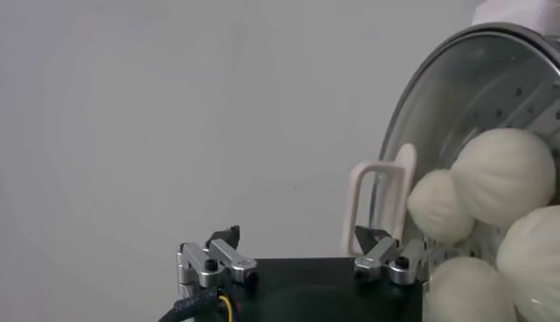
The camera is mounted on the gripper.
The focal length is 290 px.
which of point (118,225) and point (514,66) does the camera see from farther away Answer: Point (118,225)
